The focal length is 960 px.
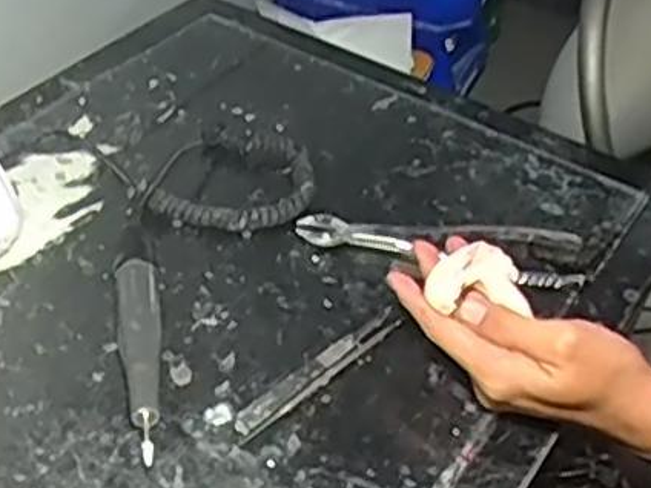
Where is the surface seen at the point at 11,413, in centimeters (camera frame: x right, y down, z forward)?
(-17.7, 9.6, 53.0)

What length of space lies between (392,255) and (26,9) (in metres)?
0.38

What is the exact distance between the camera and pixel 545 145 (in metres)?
0.77

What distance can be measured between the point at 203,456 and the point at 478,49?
65.1 cm

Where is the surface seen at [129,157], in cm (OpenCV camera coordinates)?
(-14.7, -6.5, 71.0)

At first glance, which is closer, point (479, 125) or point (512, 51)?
point (479, 125)

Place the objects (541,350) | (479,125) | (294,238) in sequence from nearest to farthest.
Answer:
(541,350) → (294,238) → (479,125)

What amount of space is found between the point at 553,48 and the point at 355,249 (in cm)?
43.0

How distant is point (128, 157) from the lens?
2.321 feet

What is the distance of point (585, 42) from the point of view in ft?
2.75

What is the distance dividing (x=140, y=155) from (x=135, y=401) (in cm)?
24.0

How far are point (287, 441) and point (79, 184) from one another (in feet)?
0.86

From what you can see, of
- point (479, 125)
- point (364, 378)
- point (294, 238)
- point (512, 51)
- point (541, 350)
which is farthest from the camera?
point (512, 51)

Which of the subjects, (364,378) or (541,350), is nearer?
(541,350)

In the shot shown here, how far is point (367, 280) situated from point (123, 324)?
16.7cm

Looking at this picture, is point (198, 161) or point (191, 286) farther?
point (198, 161)

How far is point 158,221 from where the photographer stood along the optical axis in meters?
0.65

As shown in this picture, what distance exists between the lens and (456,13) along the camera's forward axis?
3.116 ft

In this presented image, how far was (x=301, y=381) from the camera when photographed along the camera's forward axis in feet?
1.84

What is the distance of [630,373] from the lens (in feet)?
1.66

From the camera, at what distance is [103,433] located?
20.64 inches

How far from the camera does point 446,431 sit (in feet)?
1.81

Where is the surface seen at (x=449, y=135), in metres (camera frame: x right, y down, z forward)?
(0.097, -0.085, 0.761)
